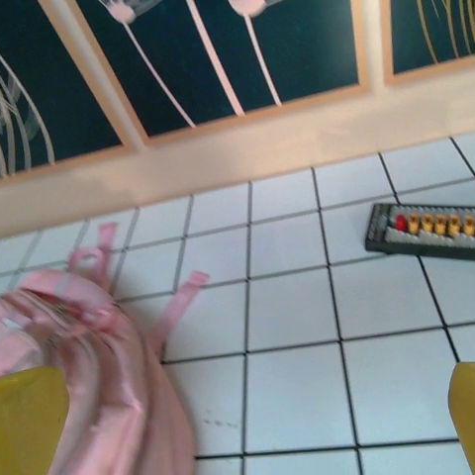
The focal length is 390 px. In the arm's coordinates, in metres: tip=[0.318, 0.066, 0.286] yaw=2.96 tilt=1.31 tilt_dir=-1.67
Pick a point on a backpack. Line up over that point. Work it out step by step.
Backpack: pixel (127, 426)
Spot straight below the gripper: below the image
Gap right in the image: about -0.155 m
Gap up in the image: about 0.081 m
Image right, in the arm's axes = (cos(yaw), sin(yaw)) = (cos(2.96), sin(2.96)) = (-0.984, 0.181)
Image up, in the arm's axes = (-sin(yaw), cos(yaw)) = (-0.181, -0.984)
Move = gap right * image right + gap up * image up = -0.155 * (-0.984, 0.181) + 0.081 * (-0.181, -0.984) = (0.138, -0.108) m
New position = tip + move = (0.318, 0.066) + (0.138, -0.108) = (0.456, -0.042) m
Length of the move = sqrt(0.138^2 + (-0.108)^2) = 0.175 m
Lined up before the move (within 0.02 m)? 0.175 >= 0.02, so no
